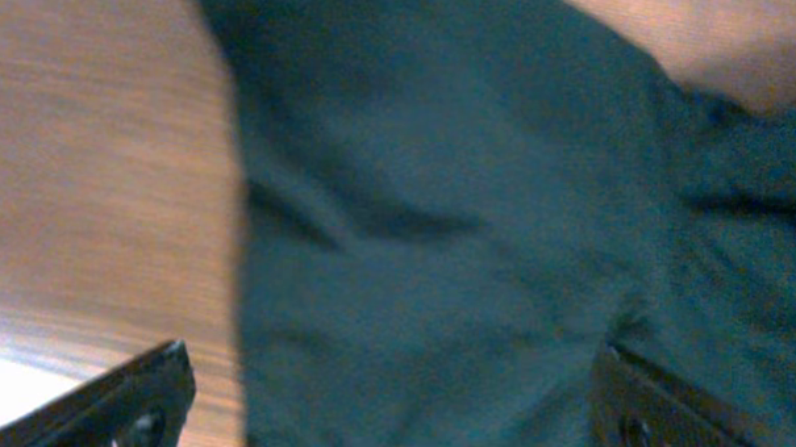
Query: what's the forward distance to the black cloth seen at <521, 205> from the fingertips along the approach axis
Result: 17.6 centimeters.
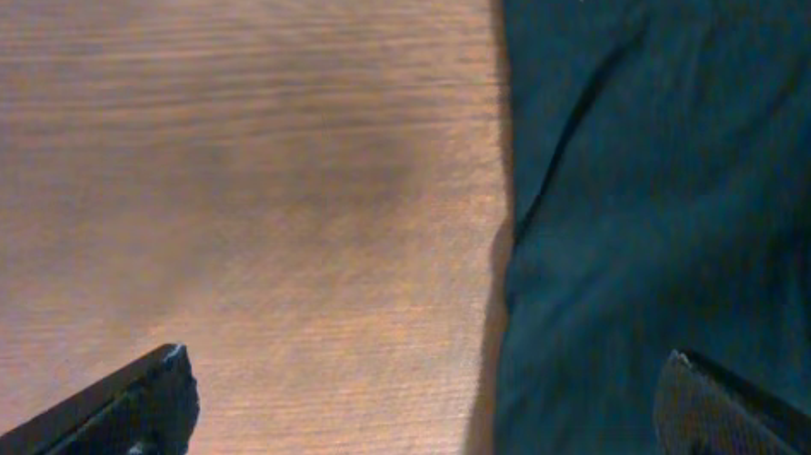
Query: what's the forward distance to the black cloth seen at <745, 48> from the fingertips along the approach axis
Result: 13.0 centimeters.
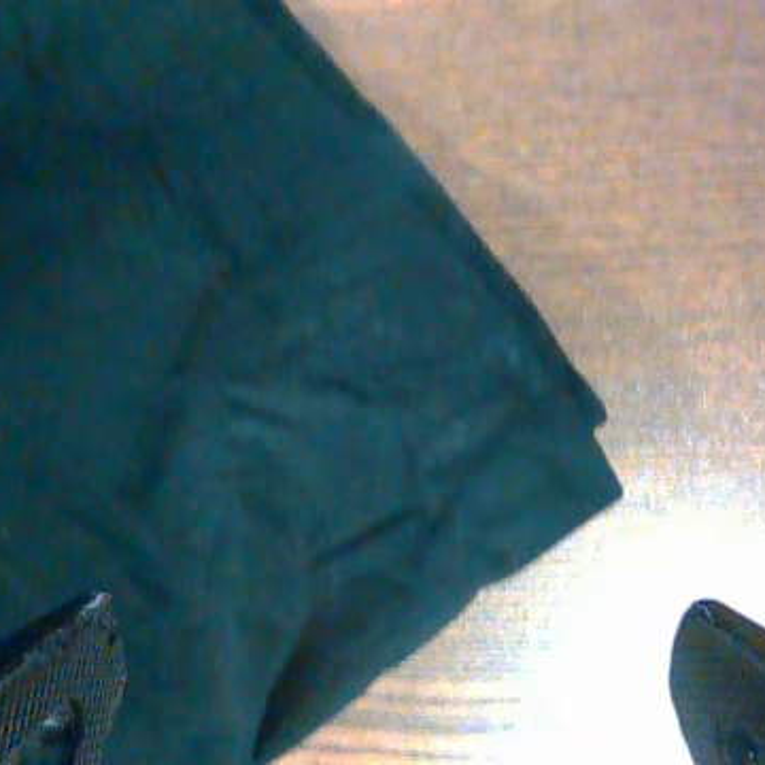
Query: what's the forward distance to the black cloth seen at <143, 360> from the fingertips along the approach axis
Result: 16.5 centimeters.
